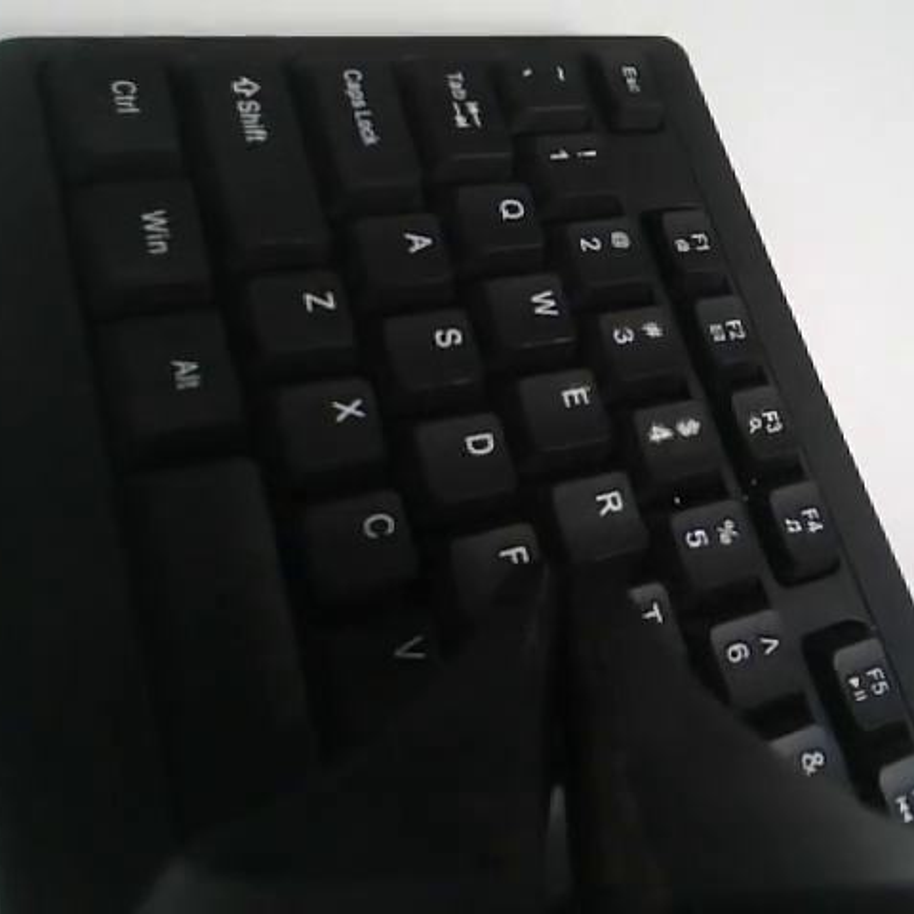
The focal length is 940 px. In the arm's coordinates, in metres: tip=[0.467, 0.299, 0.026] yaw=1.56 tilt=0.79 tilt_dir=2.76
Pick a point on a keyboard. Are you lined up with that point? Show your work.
Keyboard: pixel (336, 332)
Where the gripper would land if it went straight down: (510, 693)
Gap right in the image: about -0.030 m
Gap up in the image: about 0.054 m
Image right, in the arm's axes = (cos(yaw), sin(yaw)) = (cos(1.56), sin(1.56)) = (0.011, 1.000)
Image up, in the arm's axes = (-sin(yaw), cos(yaw)) = (-1.000, 0.011)
Move = gap right * image right + gap up * image up = -0.030 * (0.011, 1.000) + 0.054 * (-1.000, 0.011) = (-0.054, -0.029) m
Target = tip + move = (0.467, 0.299) + (-0.054, -0.029) = (0.413, 0.270) m
Length of the move = sqrt((-0.054)^2 + (-0.029)^2) = 0.061 m
Lined up (within 0.02 m)? 0.061 >= 0.02, so no
